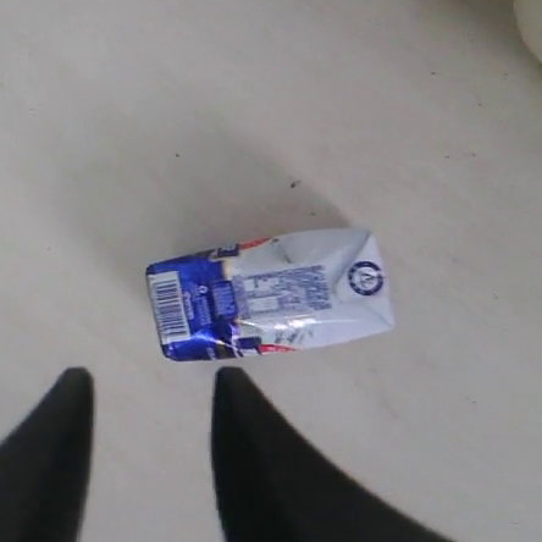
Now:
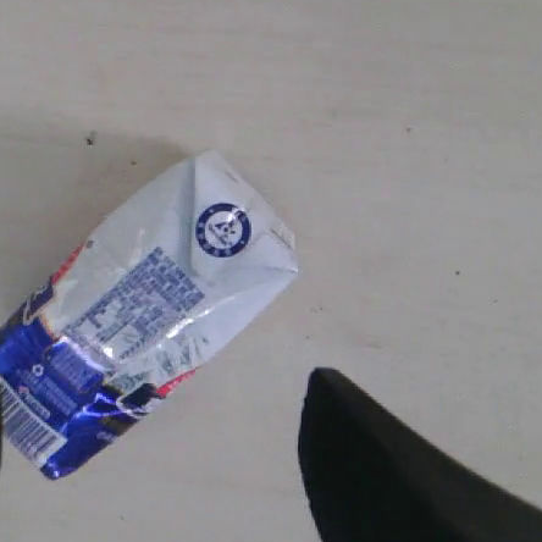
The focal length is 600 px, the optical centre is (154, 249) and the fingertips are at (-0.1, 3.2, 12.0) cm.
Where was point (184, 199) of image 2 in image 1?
[353, 249]
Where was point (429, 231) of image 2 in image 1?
[469, 365]
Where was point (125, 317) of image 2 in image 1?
[275, 291]
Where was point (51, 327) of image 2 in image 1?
[227, 271]
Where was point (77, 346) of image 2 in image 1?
[236, 290]
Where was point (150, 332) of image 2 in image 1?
[284, 309]
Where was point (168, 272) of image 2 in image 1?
[318, 282]
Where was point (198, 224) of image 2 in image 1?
[353, 266]
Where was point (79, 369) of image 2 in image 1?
[227, 304]
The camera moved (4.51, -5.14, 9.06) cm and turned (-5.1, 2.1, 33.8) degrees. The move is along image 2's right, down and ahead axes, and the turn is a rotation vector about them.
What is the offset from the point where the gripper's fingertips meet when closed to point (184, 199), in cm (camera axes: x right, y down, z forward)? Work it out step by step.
Same point in image 1: (353, 249)
Lens distortion: small
Corrected for the turn = (353, 249) rotated by (5.1, -2.1, -33.8) degrees = (283, 94)
Shift in y = 94 - 199 = -105 px
Pixels from centre = 94 - 249 = -155 px
Depth = (focal length * move down - pixels from centre * move ahead) / shift = (600 * (-5.14) - (-155) * 9.06) / (-105) = (-3084 - (-1404.3)) / (-105) = -1679.7 / (-105) = 16.0 cm
Right of the camera = (x - centre x) * depth / focal length = (184 - 154) * 16.0 / 600 = 0.8 cm
Down from the camera = (y - centre y) * depth / focal length = (199 - 249) * 16.0 / 600 = -1.3 cm
Offset = (right, down, depth) - fingertips = (0.8, -1.3, 16.0) - (-0.1, 3.2, 12.0) = (0.9, -4.5, 4.0) cm
Would the fingertips close on that exact spot? no
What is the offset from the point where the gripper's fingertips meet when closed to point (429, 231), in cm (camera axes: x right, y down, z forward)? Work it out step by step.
Same point in image 1: (469, 365)
Lens distortion: small
Corrected for the turn = (469, 365) rotated by (5.1, -2.1, -33.8) degrees = (439, 128)
Shift in y = 128 - 231 = -103 px
Pixels from centre = 128 - 249 = -121 px
Depth = (focal length * move down - pixels from centre * move ahead) / shift = (600 * (-5.14) - (-121) * 9.06) / (-103) = (-3084 - (-1096.26)) / (-103) = -1987.74 / (-103) = 19.3 cm
Right of the camera = (x - centre x) * depth / focal length = (429 - 154) * 19.3 / 600 = 8.8 cm
Down from the camera = (y - centre y) * depth / focal length = (231 - 249) * 19.3 / 600 = -0.6 cm
Offset = (right, down, depth) - fingertips = (8.8, -0.6, 19.3) - (-0.1, 3.2, 12.0) = (8.9, -3.8, 7.3) cm
Would the fingertips close on that exact spot? no
